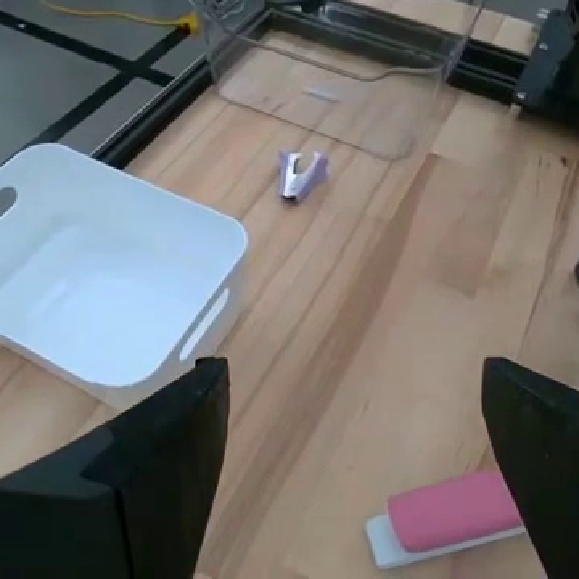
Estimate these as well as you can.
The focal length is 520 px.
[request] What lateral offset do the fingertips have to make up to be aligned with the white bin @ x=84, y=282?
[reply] left: 19 cm
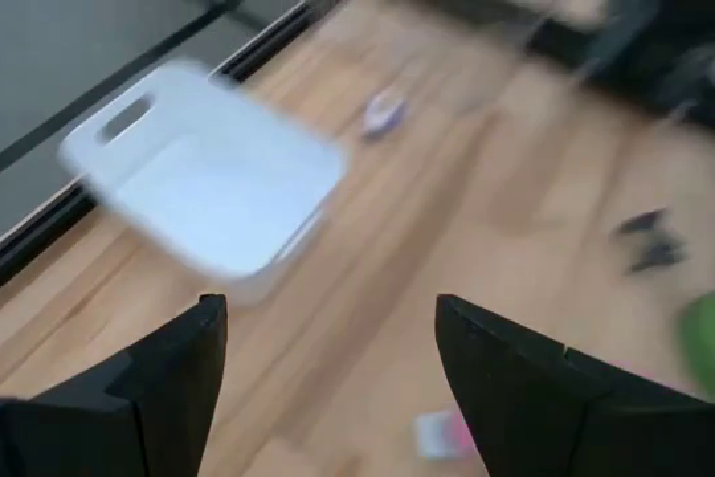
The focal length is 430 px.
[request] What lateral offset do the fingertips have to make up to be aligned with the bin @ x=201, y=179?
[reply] left: 10 cm
